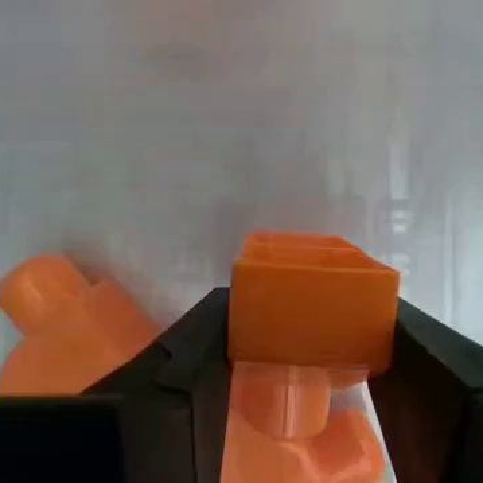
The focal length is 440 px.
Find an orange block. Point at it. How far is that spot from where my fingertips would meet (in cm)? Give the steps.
Where the fingertips would meet: at (296, 315), depth ≈ 10.9 cm
Orange block: at (312, 314), depth ≈ 8.1 cm
Forward = object depth − fingertip depth = 8.1 − 10.9 = -2.8 cm
Right of the fingertips ≈ 0.0 cm
Down from the fingertips ≈ -0.5 cm
Total distance = √(forward² + right² + down²) = √((-2.8)² + 0.0² + (-0.5)²) = 2.8 cm
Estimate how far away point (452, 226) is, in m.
0.161
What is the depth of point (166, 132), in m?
0.161
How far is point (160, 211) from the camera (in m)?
0.166
